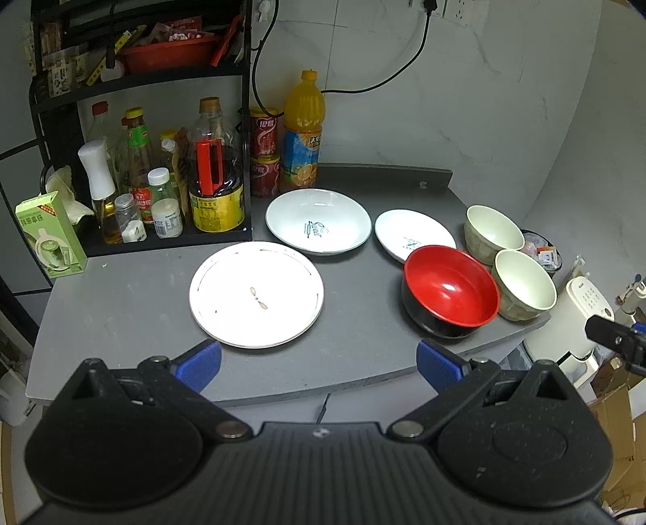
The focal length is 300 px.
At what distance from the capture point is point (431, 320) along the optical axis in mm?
396

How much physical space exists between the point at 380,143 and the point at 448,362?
2.282ft

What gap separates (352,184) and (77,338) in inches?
27.09

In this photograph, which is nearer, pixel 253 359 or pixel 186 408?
pixel 186 408

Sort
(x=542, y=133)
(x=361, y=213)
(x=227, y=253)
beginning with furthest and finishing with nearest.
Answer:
1. (x=542, y=133)
2. (x=361, y=213)
3. (x=227, y=253)

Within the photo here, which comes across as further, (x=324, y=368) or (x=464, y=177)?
(x=464, y=177)

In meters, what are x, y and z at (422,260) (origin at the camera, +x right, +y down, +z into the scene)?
(0.168, -0.014, 0.480)

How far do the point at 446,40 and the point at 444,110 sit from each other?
7.65 inches

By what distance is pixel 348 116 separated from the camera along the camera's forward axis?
630 millimetres

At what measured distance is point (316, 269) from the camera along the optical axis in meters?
0.52

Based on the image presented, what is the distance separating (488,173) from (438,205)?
12.21 inches

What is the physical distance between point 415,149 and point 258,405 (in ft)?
2.31

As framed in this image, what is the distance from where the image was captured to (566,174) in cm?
83.2

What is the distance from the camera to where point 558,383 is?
0.07 meters

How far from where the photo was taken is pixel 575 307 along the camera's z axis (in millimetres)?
561

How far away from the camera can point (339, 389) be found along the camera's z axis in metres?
0.39

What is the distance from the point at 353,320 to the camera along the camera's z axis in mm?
454

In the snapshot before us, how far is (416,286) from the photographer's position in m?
0.48

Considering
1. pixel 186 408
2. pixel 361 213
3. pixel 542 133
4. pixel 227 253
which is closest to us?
pixel 186 408

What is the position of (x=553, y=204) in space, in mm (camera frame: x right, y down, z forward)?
(932, -257, 925)

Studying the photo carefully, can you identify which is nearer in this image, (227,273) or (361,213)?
(227,273)

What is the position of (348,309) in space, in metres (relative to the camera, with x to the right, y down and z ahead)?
(0.042, 0.063, 0.468)

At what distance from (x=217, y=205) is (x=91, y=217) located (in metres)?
0.33
